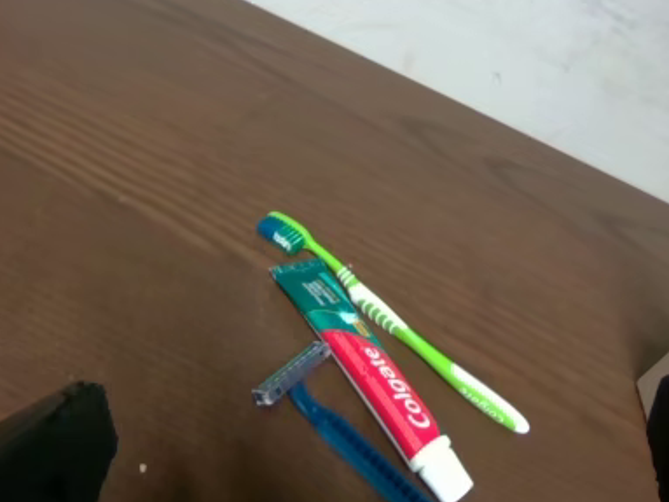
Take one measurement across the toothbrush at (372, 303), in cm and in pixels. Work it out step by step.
Physical span ≈ 18.4 cm
Endpoints: (265, 217), (527, 427)
Span in the image = √((527 - 265)² + (427 - 217)²) = 336 px
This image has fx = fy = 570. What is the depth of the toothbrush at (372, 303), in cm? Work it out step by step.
Depth = focal length × physical span / span in the image = 570 × 18.4 / 336 = 31.2 cm
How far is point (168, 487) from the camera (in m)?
0.214
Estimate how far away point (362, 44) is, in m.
0.592
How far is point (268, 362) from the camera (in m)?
0.272
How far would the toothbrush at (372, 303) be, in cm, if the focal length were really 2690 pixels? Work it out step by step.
Depth = focal length × physical span / span in the image = 2690 × 18.4 / 336 = 147.3 cm
